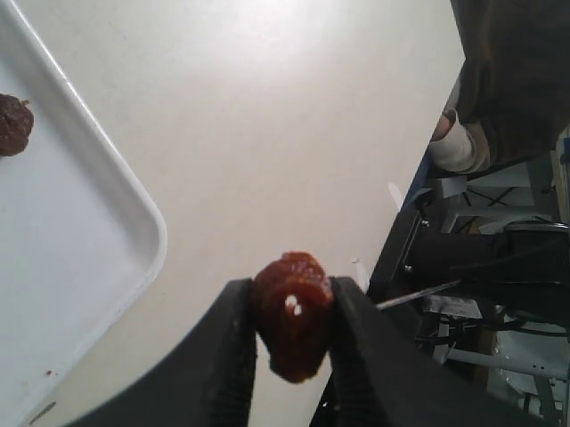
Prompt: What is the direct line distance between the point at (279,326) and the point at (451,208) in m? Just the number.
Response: 2.894

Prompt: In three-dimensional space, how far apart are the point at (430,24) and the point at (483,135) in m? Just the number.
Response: 0.575

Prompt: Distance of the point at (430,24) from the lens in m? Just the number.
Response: 0.655

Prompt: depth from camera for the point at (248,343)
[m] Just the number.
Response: 0.106

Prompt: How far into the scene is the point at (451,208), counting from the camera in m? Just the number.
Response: 2.788

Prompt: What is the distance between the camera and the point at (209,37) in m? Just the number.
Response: 0.315

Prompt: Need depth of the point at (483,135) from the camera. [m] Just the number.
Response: 1.137

